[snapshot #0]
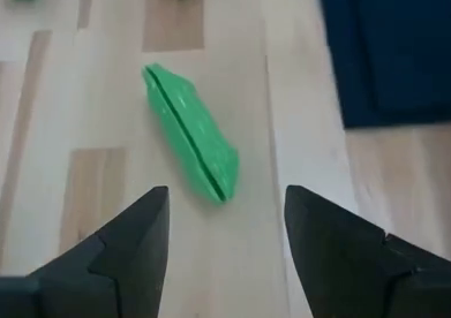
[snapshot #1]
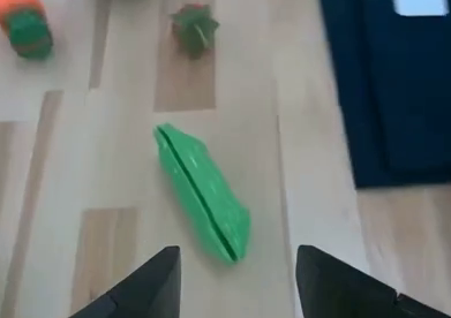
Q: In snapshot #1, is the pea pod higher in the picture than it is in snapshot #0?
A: no
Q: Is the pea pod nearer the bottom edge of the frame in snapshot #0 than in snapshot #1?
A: no
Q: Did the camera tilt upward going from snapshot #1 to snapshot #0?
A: no
